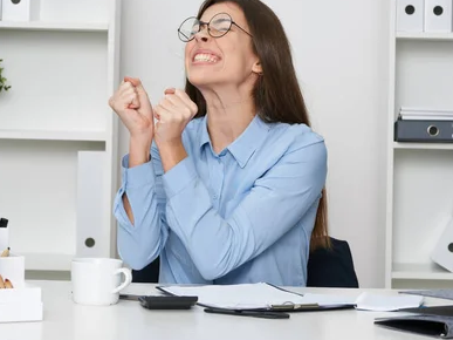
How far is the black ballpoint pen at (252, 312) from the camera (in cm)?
146.7
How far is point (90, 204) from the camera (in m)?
3.14
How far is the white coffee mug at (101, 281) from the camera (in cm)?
151.8
